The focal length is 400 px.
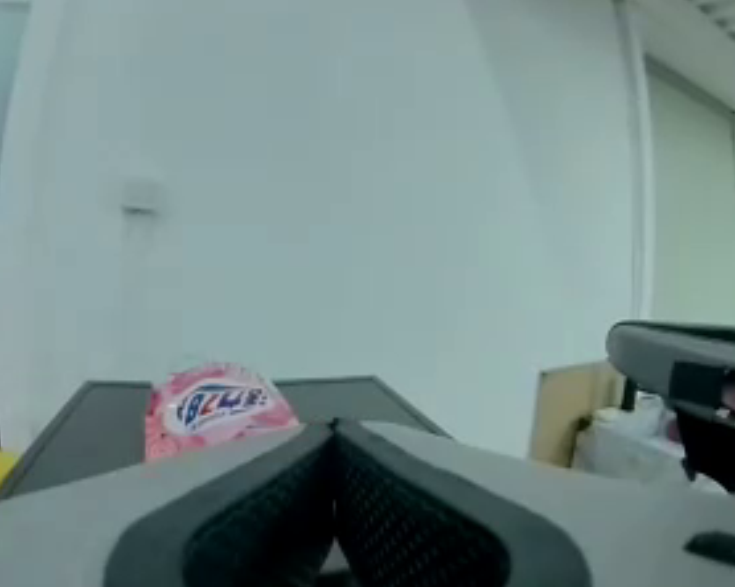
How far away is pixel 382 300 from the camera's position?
1.174 meters

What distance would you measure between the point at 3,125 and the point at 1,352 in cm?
79.2

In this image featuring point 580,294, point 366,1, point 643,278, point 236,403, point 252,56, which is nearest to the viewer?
point 236,403

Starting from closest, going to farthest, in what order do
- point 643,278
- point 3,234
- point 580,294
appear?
point 3,234 → point 580,294 → point 643,278

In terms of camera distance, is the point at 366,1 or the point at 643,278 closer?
the point at 366,1

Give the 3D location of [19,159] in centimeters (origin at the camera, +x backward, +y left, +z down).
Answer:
(-73.4, 85.3, -30.2)

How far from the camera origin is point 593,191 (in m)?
1.507

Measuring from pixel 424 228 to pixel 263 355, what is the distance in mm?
597

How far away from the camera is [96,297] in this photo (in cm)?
87.2

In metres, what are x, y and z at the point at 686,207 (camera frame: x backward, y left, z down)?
(-2.166, -2.013, -0.465)

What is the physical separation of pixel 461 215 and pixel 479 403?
25.29 inches

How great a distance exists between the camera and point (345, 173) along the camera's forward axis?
1.077m

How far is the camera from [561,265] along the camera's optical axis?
1.462 metres

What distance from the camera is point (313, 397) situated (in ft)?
2.456

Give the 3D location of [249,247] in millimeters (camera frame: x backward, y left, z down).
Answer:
(-1005, 305, -117)

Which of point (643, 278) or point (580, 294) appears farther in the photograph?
point (643, 278)

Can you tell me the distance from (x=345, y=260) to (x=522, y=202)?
0.685 m

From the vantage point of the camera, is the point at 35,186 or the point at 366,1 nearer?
the point at 35,186

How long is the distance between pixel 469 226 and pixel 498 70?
0.576 metres

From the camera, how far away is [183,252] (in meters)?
0.942

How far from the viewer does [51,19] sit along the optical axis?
2.282 ft

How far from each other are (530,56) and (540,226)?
25.24 inches

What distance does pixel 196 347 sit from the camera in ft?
3.240
